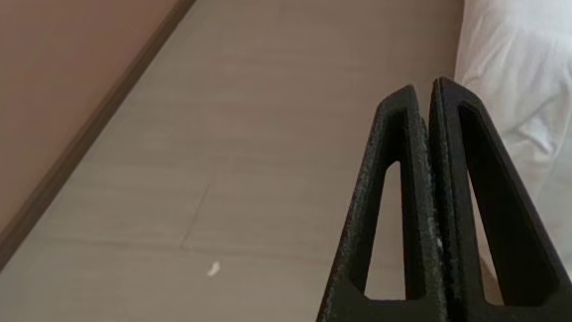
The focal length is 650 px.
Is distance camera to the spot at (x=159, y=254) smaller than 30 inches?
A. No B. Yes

A

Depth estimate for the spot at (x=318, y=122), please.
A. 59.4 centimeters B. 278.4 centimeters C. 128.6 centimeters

C

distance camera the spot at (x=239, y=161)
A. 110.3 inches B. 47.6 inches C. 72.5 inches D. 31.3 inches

B

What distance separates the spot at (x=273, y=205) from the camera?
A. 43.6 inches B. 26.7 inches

A

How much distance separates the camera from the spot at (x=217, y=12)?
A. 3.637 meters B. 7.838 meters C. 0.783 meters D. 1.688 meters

D

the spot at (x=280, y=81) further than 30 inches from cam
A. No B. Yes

B

